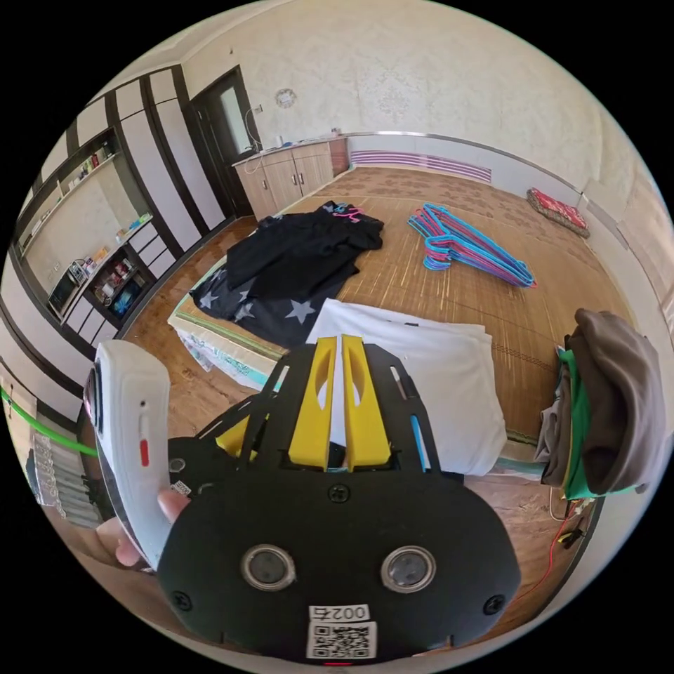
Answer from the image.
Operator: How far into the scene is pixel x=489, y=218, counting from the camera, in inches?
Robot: 26.9 in
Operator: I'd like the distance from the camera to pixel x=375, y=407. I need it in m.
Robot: 0.075 m
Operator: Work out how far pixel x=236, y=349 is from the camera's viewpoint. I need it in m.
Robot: 0.429 m
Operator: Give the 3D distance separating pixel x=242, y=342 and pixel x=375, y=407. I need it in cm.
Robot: 43.6 cm
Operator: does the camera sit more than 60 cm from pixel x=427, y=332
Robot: No
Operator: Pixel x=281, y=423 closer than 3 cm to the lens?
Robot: No
